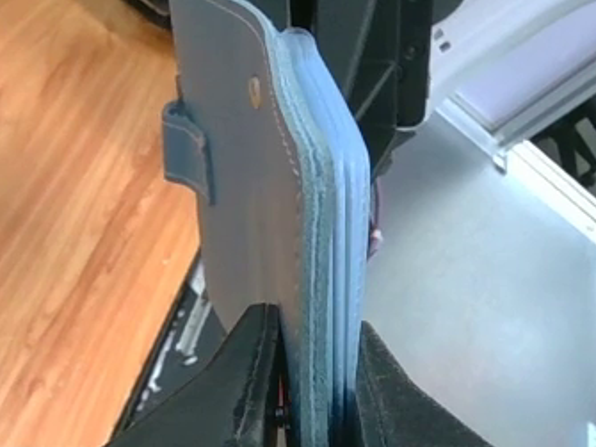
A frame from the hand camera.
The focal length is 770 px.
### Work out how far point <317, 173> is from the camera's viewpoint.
About 11.5 cm.

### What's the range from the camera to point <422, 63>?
22.9 cm.

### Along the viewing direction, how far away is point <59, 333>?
That's 51.2 cm.

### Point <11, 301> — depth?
Somewhere near 50.2 cm.

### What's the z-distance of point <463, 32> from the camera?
About 53.4 cm from the camera.

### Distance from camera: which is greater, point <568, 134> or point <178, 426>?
My answer is point <568, 134>.

